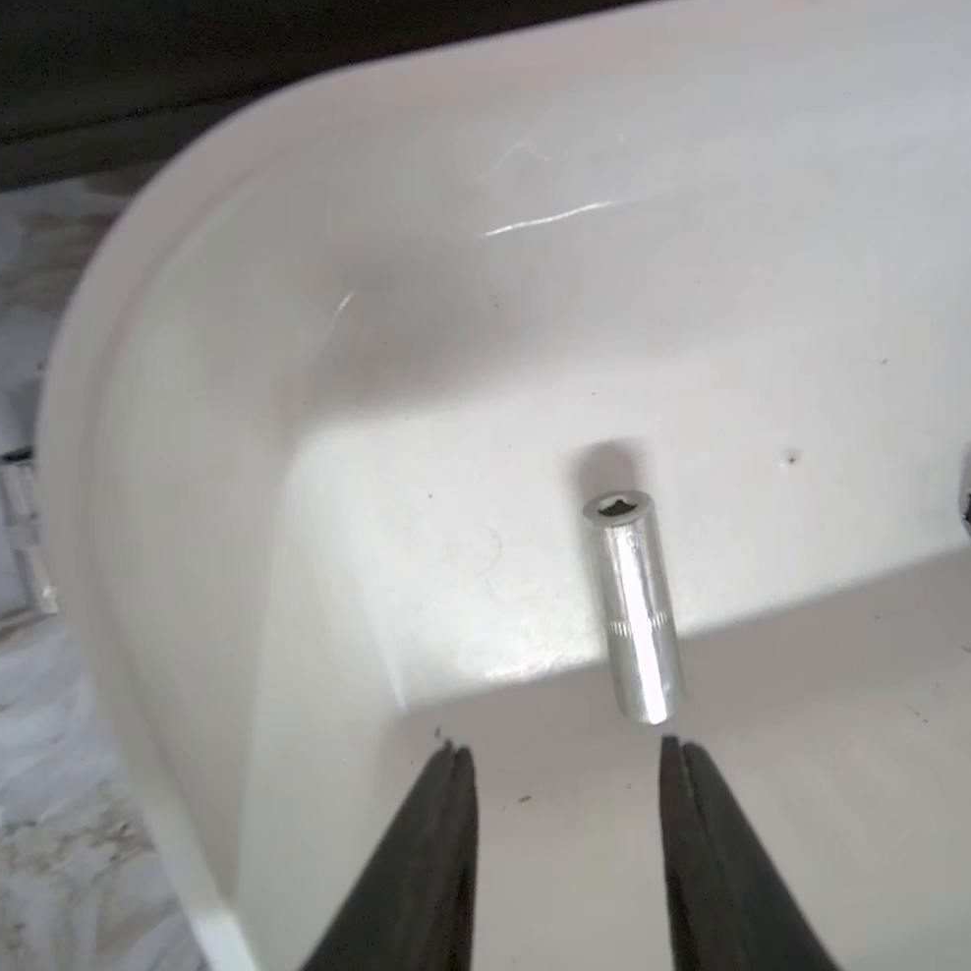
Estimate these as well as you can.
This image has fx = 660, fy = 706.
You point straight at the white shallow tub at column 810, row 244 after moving five centimetres right and five centimetres up.
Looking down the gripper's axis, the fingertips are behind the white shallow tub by nine centimetres.
